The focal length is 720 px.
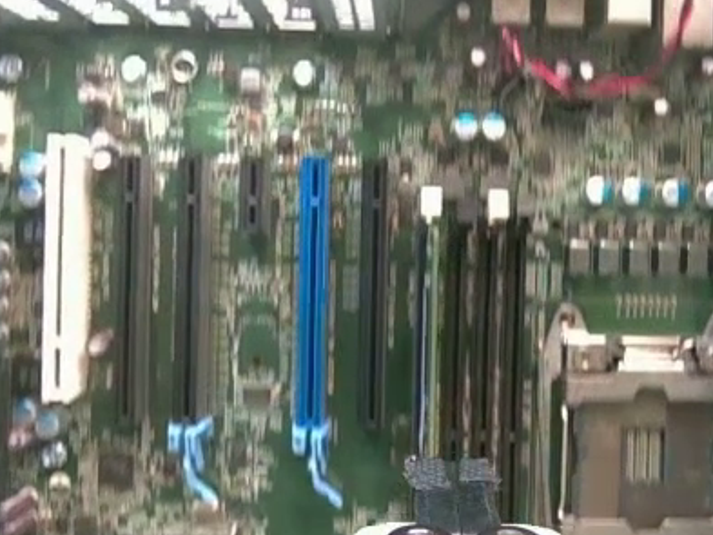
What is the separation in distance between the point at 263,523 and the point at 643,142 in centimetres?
18.7

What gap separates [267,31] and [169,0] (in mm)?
38

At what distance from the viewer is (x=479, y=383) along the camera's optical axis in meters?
0.246

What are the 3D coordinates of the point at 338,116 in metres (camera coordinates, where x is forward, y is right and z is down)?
(0.245, -0.006, -0.052)

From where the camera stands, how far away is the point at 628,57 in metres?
0.238

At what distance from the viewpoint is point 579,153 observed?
0.242 m

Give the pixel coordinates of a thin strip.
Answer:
(427, 316)

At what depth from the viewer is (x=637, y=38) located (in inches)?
8.98

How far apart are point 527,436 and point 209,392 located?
11.0cm

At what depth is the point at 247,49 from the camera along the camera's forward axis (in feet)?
0.803

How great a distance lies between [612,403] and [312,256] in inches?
4.52

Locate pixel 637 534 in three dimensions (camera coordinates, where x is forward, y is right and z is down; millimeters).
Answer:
(245, 97, 92)

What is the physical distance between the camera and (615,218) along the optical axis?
24.3cm

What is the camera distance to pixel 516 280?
24.4 cm

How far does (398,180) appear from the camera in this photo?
245 millimetres
